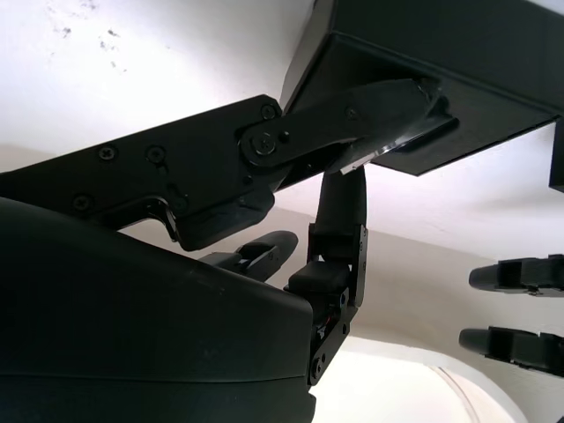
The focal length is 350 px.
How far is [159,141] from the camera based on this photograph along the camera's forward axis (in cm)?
7.7

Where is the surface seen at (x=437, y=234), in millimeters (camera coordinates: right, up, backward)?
(254, -39, -592)

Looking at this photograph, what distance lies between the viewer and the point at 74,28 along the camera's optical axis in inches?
7.75

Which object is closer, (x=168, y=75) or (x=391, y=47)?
(x=391, y=47)

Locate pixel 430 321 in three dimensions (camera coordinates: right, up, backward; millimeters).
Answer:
(368, -285, -901)

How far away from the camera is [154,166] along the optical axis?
0.251ft

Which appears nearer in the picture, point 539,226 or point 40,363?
point 40,363

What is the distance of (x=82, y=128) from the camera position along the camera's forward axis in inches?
15.73

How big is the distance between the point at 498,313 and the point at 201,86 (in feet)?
3.175

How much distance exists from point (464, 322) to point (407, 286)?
0.183 m

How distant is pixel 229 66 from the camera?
200 mm

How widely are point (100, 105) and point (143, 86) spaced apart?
0.086 meters

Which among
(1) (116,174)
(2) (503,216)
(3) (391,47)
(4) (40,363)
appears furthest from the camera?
(2) (503,216)

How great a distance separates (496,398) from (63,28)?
0.940 meters

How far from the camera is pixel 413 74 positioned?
0.112 metres

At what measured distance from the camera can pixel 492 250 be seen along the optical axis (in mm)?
631

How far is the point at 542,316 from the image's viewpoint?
893 millimetres

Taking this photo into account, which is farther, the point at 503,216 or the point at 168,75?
the point at 503,216

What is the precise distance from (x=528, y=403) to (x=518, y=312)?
0.222 metres

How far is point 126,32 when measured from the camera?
7.45 inches

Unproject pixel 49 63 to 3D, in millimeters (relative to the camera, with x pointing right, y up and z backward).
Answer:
(-174, 108, -249)

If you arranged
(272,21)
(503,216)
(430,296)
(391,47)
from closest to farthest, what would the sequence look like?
(391,47) → (272,21) → (503,216) → (430,296)

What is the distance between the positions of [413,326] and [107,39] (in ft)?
2.988
